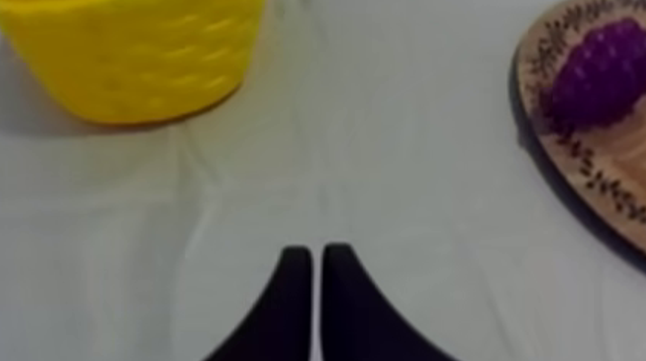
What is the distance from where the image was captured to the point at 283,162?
1.281 feet

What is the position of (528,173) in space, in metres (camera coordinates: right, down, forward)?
(0.138, -0.004, 0.382)

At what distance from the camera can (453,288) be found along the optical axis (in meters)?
0.33

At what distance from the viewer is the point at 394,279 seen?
33.2cm

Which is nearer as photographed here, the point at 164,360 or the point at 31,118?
the point at 164,360

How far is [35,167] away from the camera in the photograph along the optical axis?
1.267 feet

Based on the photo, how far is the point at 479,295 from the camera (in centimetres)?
32.3

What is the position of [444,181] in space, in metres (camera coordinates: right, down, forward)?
(0.079, 0.001, 0.379)

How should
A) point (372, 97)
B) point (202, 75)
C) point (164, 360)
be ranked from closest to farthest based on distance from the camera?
1. point (164, 360)
2. point (202, 75)
3. point (372, 97)

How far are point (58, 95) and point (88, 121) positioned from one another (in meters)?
0.04

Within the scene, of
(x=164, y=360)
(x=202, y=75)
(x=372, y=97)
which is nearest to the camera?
(x=164, y=360)

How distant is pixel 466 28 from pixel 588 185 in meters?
0.19

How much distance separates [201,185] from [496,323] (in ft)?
0.66

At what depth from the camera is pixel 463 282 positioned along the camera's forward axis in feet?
1.08

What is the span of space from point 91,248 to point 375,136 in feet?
0.66

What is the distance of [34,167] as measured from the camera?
15.21 inches

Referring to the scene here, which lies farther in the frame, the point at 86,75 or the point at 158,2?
the point at 86,75

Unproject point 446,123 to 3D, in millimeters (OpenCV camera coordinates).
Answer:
(87, -40, 413)

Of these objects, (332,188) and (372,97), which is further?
(372,97)

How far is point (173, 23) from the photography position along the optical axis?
0.34 metres

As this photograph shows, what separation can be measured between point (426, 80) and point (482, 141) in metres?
0.07

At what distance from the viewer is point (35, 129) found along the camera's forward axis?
41.0 centimetres

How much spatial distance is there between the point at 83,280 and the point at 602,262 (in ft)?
1.03
